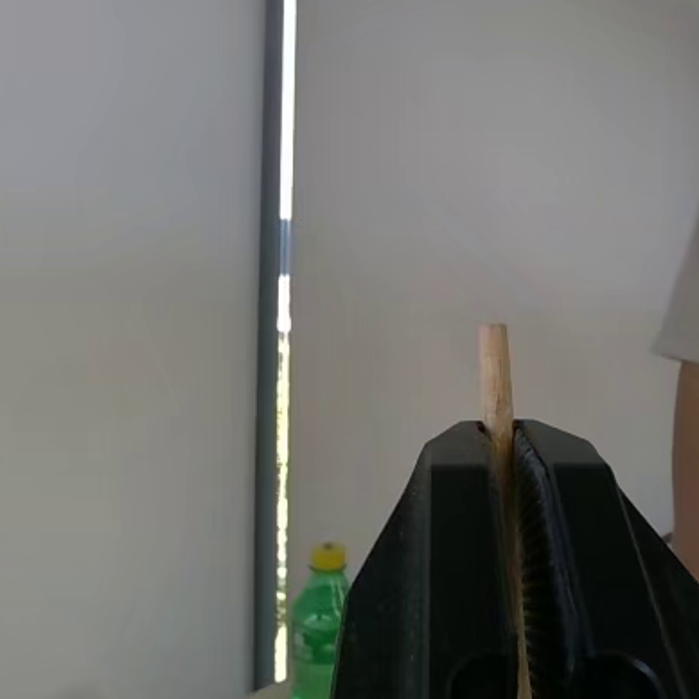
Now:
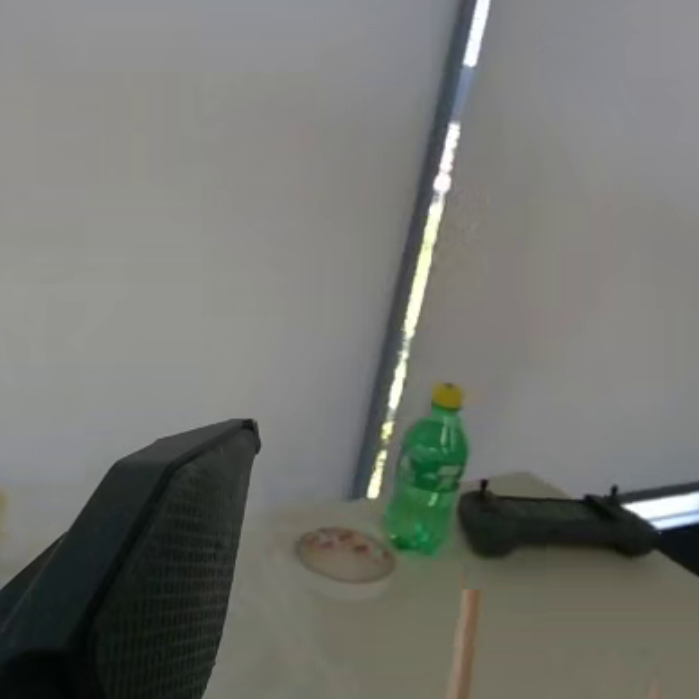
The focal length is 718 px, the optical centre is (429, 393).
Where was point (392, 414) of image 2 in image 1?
[283, 585]
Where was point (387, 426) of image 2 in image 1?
[281, 600]
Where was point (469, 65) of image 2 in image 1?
[286, 218]
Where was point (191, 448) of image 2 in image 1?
on the gripper
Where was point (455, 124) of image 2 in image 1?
[283, 279]
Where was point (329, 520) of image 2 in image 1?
out of view
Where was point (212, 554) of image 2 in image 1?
on the gripper
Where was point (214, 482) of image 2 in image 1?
on the gripper
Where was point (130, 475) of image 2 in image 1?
on the gripper
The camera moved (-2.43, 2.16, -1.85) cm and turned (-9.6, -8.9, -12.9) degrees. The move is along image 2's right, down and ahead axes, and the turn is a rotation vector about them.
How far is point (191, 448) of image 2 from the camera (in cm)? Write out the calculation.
In image 1: it moves with the camera, so can't triangulate
Estimated depth ~ 8.5 cm
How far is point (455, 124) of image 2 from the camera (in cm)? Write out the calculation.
In image 1: (283, 279)
Lens distortion: small
Corrected for the turn = (283, 279) rotated by (9.6, 8.9, 12.9) degrees = (435, 136)
Parallax in x = 435 - 455 = -20 px
Pixels from centre = 435 - 429 = 6 px
Depth = (focal length * move right - pixels from centre * move ahead) / parallax = (718 * (-2.43) - 6 * (-1.85)) / (-20) = (-1744.74 - (-11.1)) / (-20) = -1733.64 / (-20) = 86.7 cm
